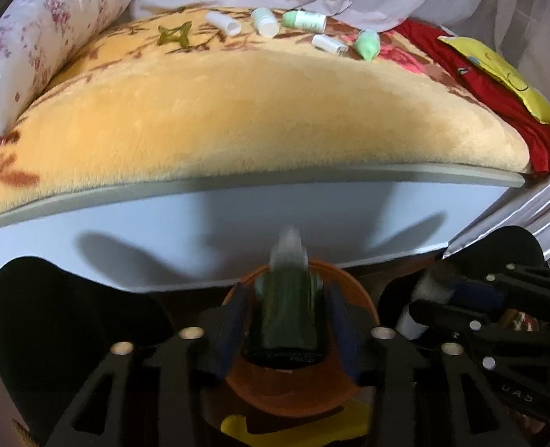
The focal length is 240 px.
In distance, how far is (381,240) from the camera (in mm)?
469

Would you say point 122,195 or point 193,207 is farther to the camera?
point 193,207

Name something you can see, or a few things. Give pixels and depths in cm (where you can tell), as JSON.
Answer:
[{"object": "orange bin", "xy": [287, 400]}, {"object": "dark green spray bottle", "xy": [287, 321], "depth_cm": 8.8}]

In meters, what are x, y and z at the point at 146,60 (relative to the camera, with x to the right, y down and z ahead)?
(-0.165, -0.207, 0.218)

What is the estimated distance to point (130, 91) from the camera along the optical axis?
15.3 centimetres

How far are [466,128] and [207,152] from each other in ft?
0.928

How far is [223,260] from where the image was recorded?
41.2 centimetres

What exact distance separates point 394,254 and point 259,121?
0.555 metres

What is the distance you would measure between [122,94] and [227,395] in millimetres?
590

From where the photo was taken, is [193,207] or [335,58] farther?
[335,58]

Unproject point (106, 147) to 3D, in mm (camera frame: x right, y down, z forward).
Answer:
(-129, -59, 143)

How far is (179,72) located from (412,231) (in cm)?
50.8

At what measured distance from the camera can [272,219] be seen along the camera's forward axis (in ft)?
1.055

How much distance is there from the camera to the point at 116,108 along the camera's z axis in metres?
0.144

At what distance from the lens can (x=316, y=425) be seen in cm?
28.6

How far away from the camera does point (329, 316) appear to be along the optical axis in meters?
0.096

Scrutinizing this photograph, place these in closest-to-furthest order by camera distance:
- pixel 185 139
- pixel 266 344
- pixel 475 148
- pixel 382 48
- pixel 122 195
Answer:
pixel 266 344 → pixel 185 139 → pixel 122 195 → pixel 475 148 → pixel 382 48

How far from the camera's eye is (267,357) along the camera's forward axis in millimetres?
83
